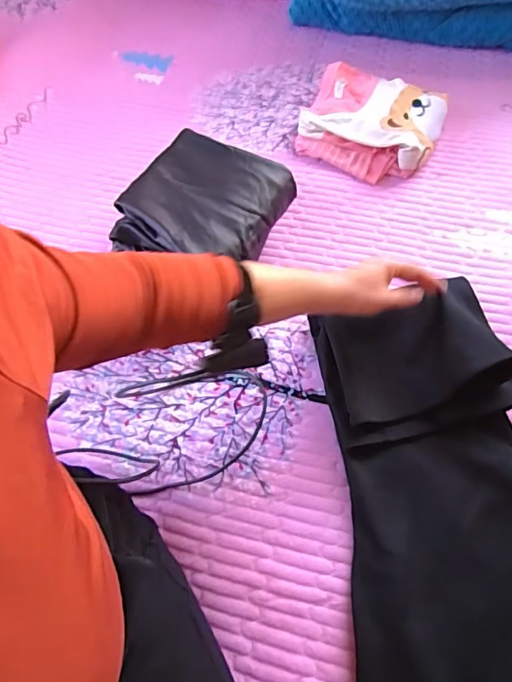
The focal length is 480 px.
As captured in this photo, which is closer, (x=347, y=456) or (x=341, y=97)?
(x=347, y=456)

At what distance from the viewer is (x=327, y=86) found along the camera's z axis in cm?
84.9

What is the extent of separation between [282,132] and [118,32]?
1.610 feet

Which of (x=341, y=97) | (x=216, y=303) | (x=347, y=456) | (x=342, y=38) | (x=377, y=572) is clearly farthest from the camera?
(x=342, y=38)

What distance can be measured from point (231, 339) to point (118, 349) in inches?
4.85

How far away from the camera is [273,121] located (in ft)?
2.807

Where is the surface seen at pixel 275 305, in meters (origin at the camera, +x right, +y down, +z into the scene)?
(0.023, -0.038, 0.484)

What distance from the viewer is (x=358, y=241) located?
2.357 feet

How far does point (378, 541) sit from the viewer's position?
50.8 cm

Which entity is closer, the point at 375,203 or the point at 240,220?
the point at 240,220

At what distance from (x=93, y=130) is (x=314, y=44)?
486 mm

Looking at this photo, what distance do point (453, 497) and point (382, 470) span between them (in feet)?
0.259

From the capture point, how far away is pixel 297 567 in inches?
20.98

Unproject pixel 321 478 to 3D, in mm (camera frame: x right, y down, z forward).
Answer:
(79, 154, 570)

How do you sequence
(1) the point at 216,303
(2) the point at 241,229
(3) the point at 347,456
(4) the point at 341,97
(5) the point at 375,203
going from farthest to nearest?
(4) the point at 341,97 > (5) the point at 375,203 > (2) the point at 241,229 > (3) the point at 347,456 > (1) the point at 216,303

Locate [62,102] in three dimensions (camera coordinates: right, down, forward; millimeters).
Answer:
(-366, -464, 923)

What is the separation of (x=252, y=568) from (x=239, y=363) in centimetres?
22.6

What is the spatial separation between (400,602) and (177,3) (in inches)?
49.04

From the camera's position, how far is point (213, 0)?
1076mm

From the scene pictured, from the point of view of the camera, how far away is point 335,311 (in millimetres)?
511

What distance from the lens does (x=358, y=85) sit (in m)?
0.825

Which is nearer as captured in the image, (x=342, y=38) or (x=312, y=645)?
(x=312, y=645)

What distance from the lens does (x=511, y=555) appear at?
47.8 cm
